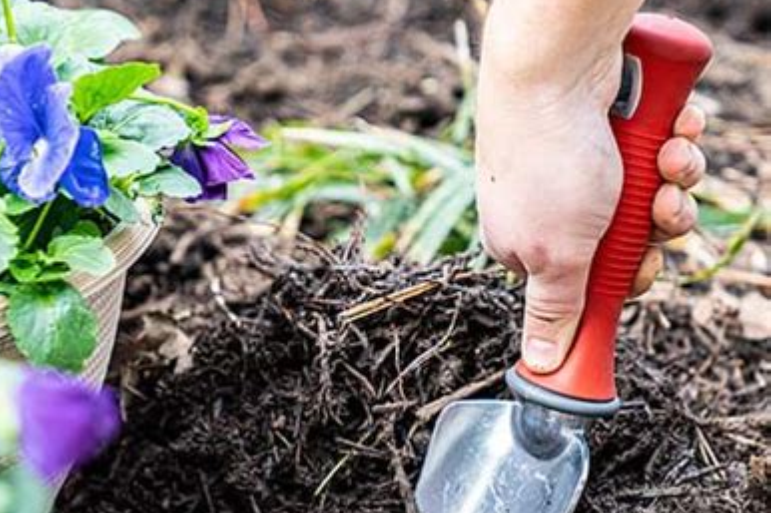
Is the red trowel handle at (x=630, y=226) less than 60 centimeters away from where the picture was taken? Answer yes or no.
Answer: no
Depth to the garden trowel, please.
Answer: 94.3 centimeters
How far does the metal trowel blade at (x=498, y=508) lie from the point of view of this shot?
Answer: 94.7 centimeters
